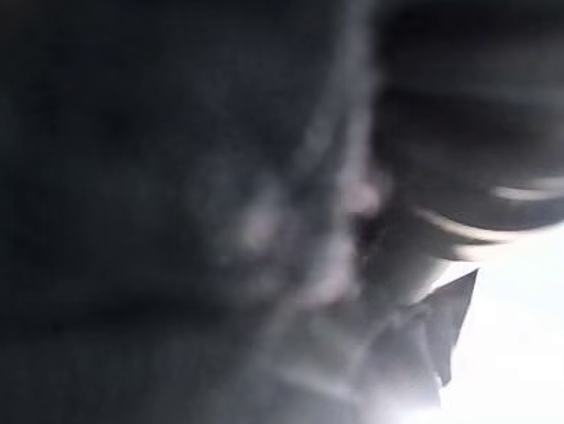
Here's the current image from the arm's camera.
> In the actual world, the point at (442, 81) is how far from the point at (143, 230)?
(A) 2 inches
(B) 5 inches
A
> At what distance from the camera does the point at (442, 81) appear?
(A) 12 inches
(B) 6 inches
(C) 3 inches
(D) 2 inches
C
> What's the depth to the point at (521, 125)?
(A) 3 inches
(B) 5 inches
A
